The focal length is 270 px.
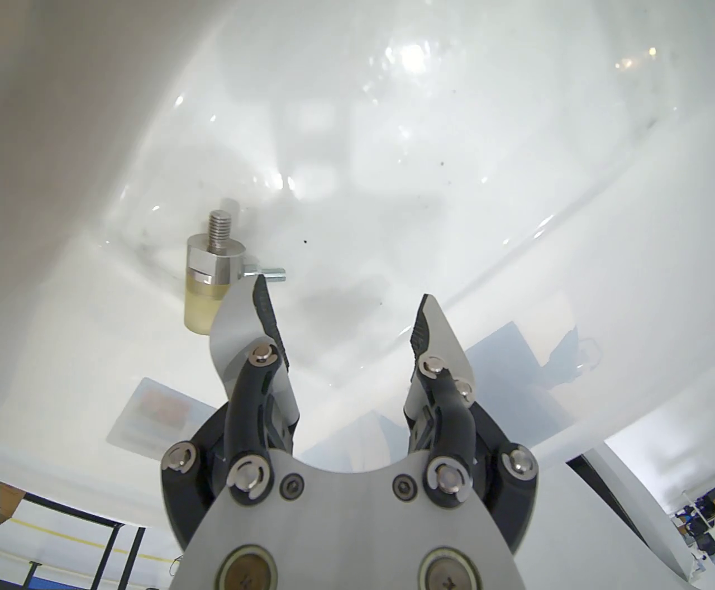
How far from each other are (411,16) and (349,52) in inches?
1.07

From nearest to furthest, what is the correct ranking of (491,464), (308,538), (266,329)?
(308,538)
(491,464)
(266,329)

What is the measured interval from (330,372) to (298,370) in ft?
0.078

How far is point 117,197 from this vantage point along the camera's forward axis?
115mm

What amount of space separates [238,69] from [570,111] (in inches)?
5.91

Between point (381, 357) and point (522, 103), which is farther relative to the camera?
point (381, 357)

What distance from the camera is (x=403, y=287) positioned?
6.38 inches

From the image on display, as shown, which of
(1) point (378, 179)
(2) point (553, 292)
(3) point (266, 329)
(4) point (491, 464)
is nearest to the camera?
(4) point (491, 464)

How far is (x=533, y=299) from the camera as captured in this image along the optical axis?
0.180 m

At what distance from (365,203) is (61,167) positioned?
13.5 cm

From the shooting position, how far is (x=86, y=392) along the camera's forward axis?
0.172m

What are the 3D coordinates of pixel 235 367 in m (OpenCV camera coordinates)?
(-0.040, 0.023, 0.095)

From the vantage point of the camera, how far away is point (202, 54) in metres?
0.093

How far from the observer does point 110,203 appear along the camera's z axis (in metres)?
0.116

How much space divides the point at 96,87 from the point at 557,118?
0.654ft

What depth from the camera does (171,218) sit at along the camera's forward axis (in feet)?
0.405

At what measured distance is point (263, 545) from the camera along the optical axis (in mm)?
50

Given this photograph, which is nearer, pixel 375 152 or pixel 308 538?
pixel 308 538

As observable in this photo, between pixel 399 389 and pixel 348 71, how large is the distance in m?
0.200

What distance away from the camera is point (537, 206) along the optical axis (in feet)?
0.470

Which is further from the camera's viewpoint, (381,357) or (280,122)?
(381,357)

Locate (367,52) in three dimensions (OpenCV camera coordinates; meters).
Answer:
(0.008, -0.098, 0.100)

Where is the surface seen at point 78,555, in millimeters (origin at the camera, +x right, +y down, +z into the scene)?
(-2092, 1969, 1757)
